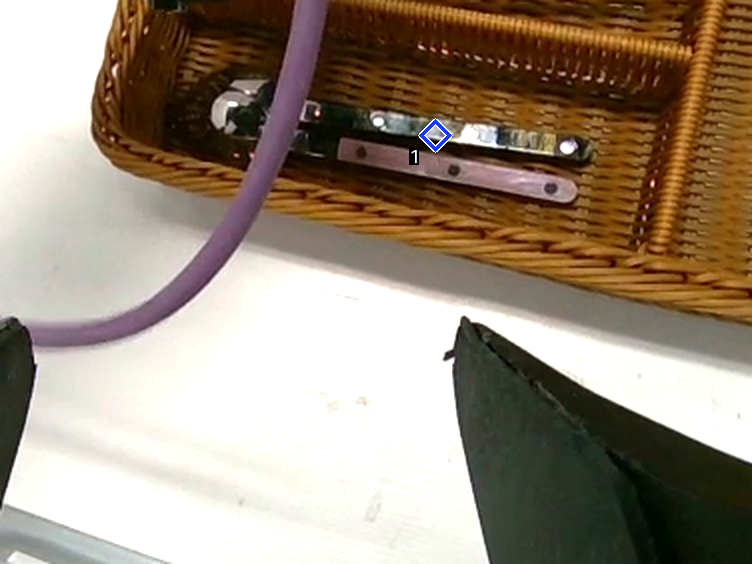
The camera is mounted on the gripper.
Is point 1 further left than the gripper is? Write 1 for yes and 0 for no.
0

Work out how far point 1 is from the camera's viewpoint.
0.387 m

